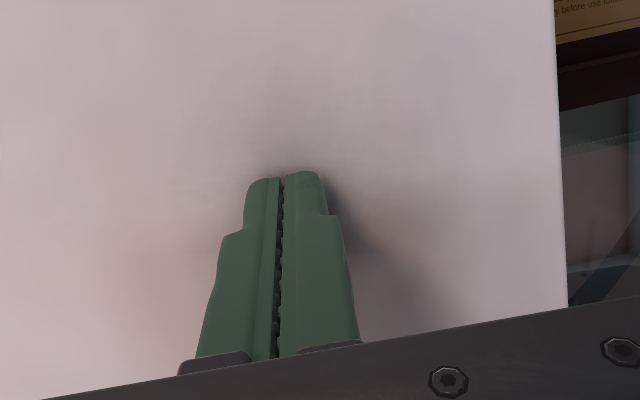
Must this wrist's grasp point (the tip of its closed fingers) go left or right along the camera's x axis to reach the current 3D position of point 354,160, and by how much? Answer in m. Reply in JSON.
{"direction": "right", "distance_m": 0.020}

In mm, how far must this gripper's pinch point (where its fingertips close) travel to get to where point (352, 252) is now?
27

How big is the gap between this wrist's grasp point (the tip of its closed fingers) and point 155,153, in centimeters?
4.7

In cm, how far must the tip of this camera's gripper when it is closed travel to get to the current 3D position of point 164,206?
4.4

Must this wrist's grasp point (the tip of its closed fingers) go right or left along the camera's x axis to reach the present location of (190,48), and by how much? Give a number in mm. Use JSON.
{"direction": "left", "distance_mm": 29}

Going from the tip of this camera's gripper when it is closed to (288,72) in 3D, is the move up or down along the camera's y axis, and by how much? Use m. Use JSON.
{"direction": "up", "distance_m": 0.039}

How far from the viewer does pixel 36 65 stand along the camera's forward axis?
0.497 feet

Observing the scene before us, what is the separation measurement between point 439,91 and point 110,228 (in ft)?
0.390

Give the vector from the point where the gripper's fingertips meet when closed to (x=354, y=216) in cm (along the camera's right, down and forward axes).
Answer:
(2.1, 0.5, 0.2)

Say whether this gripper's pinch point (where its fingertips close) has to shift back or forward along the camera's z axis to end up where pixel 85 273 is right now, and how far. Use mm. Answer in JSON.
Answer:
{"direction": "forward", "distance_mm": 23}

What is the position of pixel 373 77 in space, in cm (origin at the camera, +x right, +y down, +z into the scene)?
(1.6, -3.6, 14.0)

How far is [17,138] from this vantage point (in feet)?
0.527

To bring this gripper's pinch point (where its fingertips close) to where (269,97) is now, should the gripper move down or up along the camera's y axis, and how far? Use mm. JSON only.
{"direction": "up", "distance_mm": 32}

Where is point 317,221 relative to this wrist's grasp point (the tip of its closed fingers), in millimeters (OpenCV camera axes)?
(9, 5, -34)

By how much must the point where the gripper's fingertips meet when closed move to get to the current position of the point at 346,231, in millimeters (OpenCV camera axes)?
(18, 10, 4)

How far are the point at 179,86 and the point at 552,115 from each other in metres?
0.111

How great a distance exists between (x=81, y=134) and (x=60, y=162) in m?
0.013

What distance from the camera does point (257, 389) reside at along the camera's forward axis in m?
0.062

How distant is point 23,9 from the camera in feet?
0.480

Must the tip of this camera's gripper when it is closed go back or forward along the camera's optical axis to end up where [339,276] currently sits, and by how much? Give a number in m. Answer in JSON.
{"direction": "back", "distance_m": 0.054}
